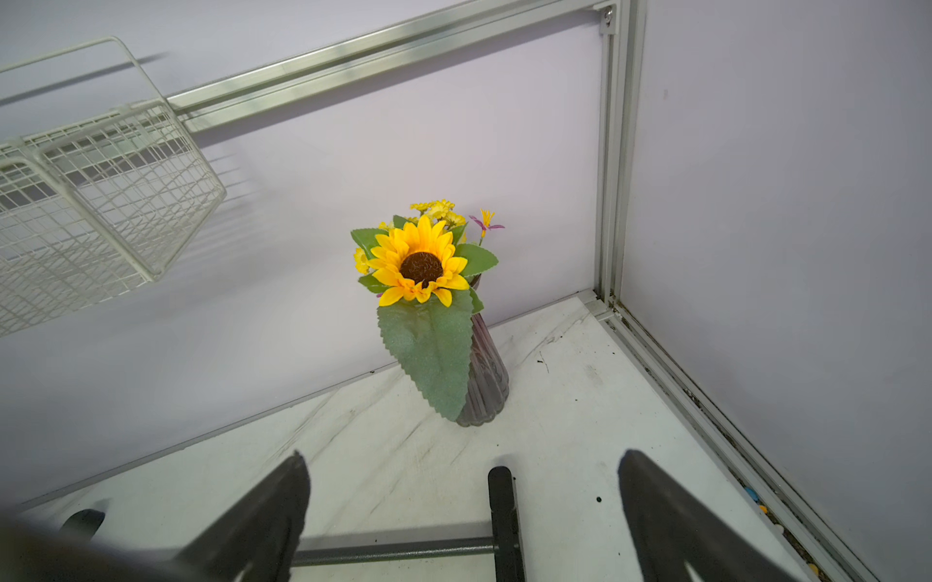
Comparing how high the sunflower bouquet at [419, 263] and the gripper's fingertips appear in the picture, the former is higher.
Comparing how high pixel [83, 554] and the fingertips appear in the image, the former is lower.
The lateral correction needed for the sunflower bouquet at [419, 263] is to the left.
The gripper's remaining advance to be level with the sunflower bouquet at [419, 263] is 7.3 in.
